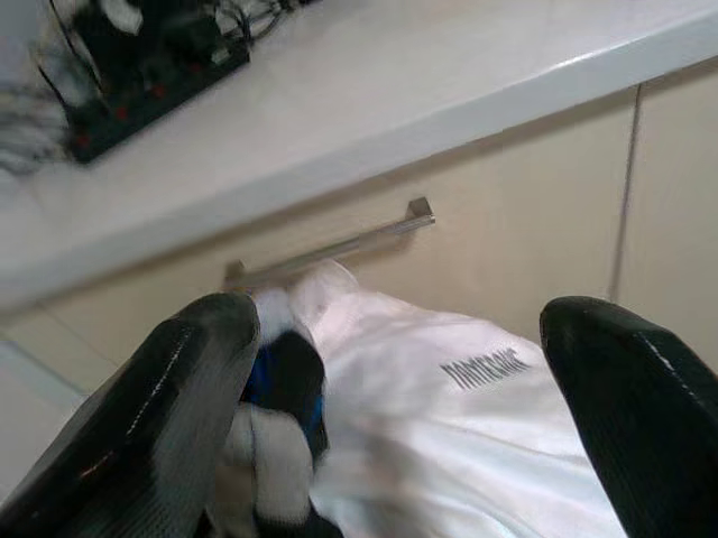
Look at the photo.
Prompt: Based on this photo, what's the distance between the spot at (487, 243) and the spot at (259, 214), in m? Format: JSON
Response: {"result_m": 0.216}

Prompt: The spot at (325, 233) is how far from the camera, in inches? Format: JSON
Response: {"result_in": 15.9}

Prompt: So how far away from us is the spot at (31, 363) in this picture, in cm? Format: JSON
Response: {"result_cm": 40.5}

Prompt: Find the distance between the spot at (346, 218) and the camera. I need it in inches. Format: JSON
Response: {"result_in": 15.5}

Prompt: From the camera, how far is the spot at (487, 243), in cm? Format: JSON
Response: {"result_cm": 44.1}

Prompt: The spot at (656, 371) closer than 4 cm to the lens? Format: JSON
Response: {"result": false}

